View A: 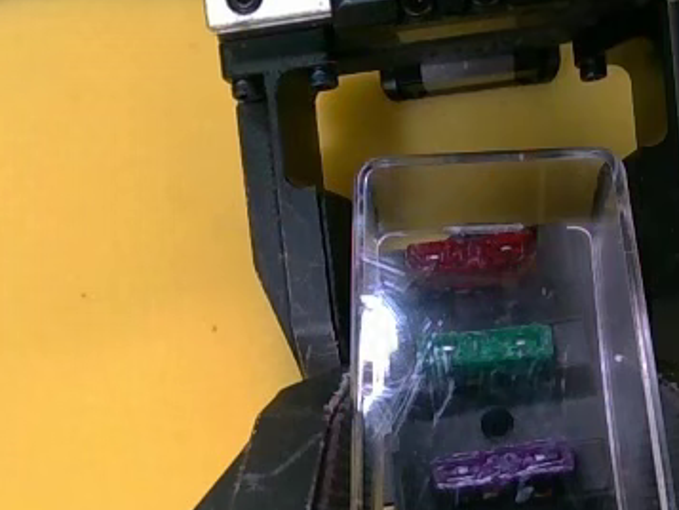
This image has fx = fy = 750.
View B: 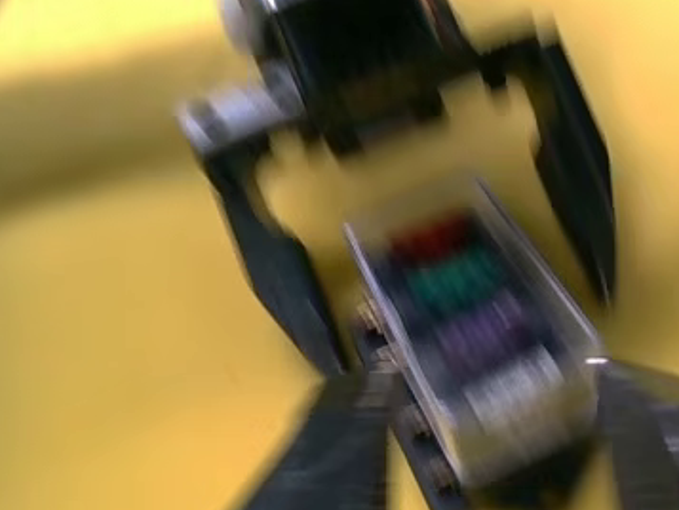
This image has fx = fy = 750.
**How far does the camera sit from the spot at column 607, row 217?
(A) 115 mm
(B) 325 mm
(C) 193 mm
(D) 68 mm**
C

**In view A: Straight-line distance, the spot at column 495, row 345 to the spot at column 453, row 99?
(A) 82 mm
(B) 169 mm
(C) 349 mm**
A

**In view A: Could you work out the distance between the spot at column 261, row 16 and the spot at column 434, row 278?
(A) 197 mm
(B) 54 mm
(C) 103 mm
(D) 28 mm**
B

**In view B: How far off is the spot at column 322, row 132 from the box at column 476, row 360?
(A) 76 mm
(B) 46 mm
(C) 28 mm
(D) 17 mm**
A

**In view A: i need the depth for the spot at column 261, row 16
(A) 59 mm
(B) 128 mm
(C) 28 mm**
B

